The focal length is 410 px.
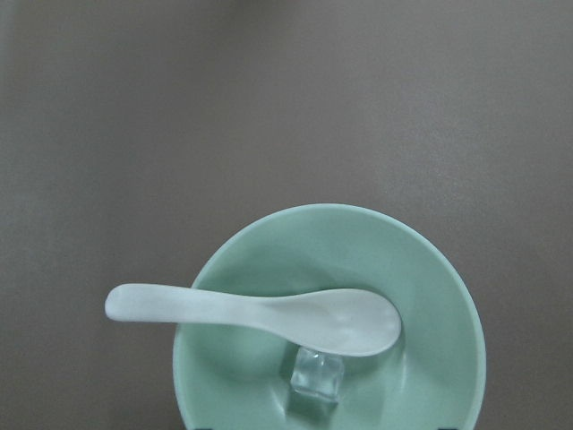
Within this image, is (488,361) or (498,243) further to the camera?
(498,243)

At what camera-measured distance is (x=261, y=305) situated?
0.666 feet

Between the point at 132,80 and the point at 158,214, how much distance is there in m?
0.155

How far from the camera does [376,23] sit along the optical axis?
1.192 ft

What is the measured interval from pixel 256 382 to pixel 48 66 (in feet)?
1.241

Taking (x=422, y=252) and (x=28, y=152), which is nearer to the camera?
(x=422, y=252)

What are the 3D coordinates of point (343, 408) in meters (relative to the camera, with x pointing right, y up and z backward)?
(0.028, -0.098, -0.210)

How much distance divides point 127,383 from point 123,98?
0.245 m

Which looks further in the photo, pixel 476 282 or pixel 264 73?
pixel 264 73

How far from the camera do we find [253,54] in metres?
0.369

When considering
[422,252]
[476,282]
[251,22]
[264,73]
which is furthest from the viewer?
[251,22]

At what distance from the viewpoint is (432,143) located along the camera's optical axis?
0.291 meters

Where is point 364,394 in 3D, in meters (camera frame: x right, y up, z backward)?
(0.039, -0.092, -0.210)

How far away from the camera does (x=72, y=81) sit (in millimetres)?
393

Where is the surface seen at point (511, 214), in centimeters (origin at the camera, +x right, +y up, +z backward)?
(13.8, -0.1, -25.6)

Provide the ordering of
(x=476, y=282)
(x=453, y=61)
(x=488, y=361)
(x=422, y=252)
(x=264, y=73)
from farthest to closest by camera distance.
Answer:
(x=264, y=73) > (x=453, y=61) > (x=476, y=282) > (x=488, y=361) > (x=422, y=252)

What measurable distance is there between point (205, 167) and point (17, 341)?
17.0 centimetres

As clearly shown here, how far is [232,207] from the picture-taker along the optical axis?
292 mm

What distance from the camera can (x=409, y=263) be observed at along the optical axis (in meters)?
0.201

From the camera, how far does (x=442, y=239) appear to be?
25.5cm

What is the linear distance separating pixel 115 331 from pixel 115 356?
0.016m

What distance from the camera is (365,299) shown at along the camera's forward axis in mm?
211

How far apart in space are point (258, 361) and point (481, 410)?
0.115 meters
